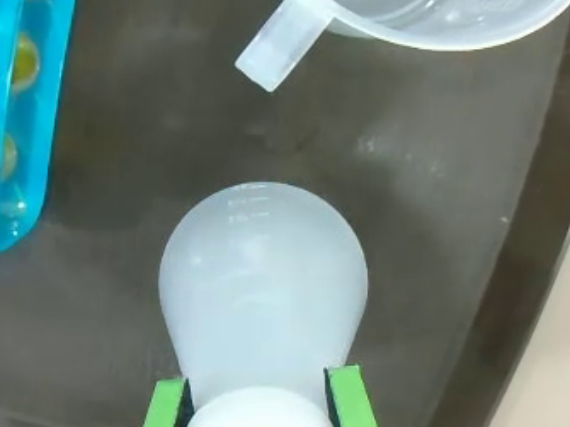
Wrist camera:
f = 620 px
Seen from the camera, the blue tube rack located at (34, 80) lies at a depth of 218 mm.
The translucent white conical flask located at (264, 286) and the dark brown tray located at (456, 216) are 125 mm apart.
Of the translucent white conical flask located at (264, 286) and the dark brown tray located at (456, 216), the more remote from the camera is the dark brown tray.
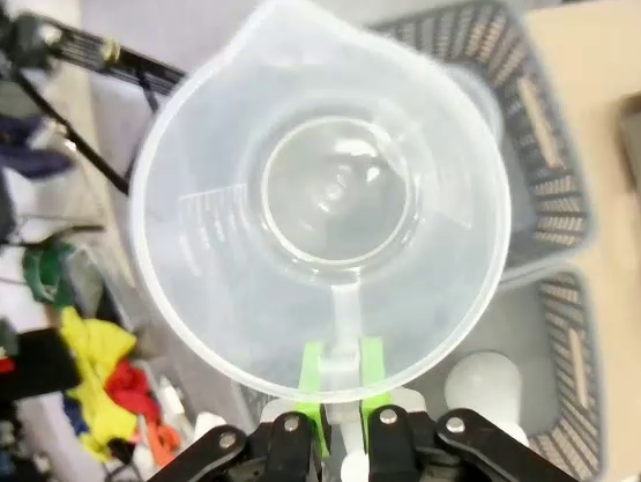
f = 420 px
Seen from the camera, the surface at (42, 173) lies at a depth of 1356 mm.
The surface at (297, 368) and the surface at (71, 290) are 1557 mm apart.
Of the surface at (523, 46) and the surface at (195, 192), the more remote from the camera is the surface at (523, 46).
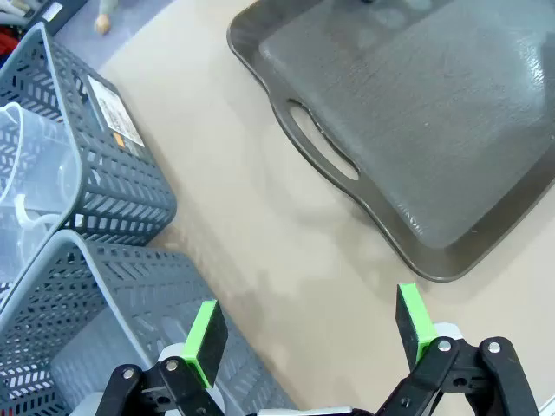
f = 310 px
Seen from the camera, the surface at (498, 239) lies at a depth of 185 mm.
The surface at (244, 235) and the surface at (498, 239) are 199 mm apart.
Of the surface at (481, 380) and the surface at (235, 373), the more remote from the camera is the surface at (235, 373).
